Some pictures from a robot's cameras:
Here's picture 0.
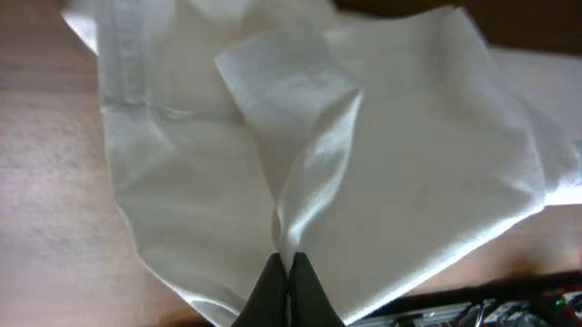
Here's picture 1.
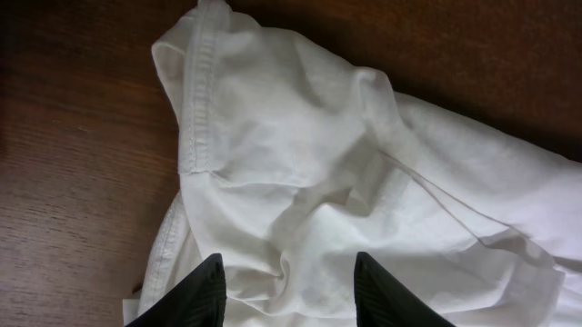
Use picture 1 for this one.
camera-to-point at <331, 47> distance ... 160 millimetres
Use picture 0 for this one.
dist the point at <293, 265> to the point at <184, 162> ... 126 millimetres
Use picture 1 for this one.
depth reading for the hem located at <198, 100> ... 130 millimetres
